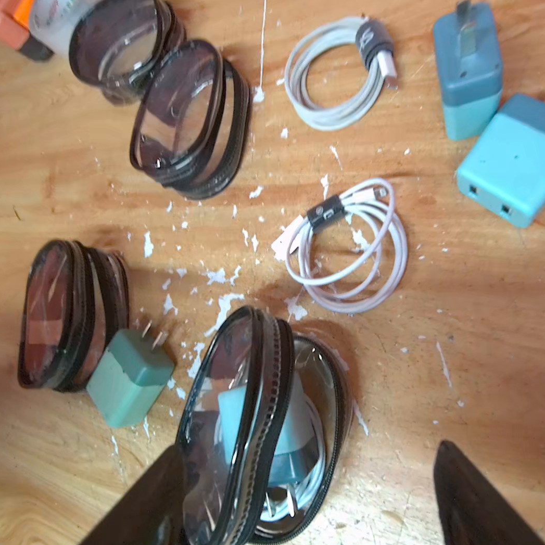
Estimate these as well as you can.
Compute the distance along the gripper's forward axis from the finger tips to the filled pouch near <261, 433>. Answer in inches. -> The filled pouch near <261, 433>: 1.3 in.
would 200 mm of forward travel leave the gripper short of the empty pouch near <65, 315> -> nope
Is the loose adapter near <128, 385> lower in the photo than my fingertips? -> Nope.
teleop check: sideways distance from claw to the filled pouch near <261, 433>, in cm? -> Roughly 2.1 cm to the left.
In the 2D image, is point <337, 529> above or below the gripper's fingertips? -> Point <337, 529> appears below the gripper's fingertips in the 2D image.
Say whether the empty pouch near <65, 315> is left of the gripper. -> yep
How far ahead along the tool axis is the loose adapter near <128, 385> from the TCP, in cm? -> Approximately 10.0 cm.
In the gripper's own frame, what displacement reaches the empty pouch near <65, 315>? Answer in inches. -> In the end effector's frame, the offset from the fingertips to the empty pouch near <65, 315> is 6.5 in to the left, 1.7 in down and 5.0 in forward.
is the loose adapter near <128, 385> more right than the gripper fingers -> nope
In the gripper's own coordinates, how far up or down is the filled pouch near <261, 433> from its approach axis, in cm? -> For the arm to point straight at the filled pouch near <261, 433>, its up/down shift in the gripper frame is 3.0 cm down.
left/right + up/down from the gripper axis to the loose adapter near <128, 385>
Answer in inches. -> It's 4.6 in to the left and 2.9 in down.
